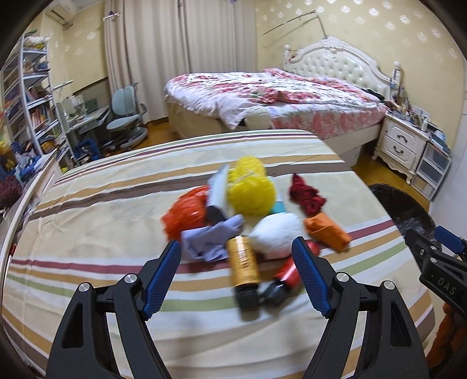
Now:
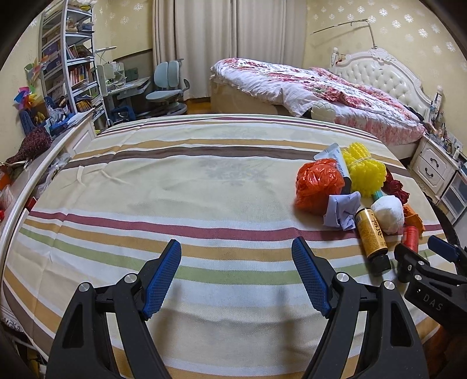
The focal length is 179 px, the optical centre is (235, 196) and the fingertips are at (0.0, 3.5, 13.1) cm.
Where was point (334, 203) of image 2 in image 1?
[184, 239]
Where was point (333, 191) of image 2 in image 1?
[189, 225]
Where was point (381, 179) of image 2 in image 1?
[271, 193]
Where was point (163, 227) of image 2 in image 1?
[82, 266]
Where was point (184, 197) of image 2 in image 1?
[95, 240]
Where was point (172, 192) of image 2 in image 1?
[90, 236]
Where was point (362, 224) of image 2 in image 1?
[229, 255]
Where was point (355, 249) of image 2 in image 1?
[223, 281]
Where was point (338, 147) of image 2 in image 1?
[226, 167]
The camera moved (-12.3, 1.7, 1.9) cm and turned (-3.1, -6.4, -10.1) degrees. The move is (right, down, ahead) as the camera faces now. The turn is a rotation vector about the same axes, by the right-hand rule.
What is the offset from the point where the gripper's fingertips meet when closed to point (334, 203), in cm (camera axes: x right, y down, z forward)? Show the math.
In image 1: (184, 239)
Lens distortion: too large to triangulate
Depth ≈ 14.5 cm
Right of the camera ≈ 8.9 cm
Down from the camera ≈ 0.7 cm
From the fingertips = (right, down, depth) - fingertips = (8.9, 0.7, 14.5) - (0.0, 3.5, 13.1) = (8.9, -2.8, 1.4) cm
Between the fingers? no
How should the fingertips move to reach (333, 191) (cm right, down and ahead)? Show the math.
In image 1: (189, 225)
Lens distortion: too large to triangulate
Depth ≈ 15.2 cm
Right of the camera ≈ 9.2 cm
Down from the camera ≈ -0.5 cm
From the fingertips = (right, down, depth) - fingertips = (9.2, -0.5, 15.2) - (0.0, 3.5, 13.1) = (9.2, -4.0, 2.1) cm
Between the fingers? no
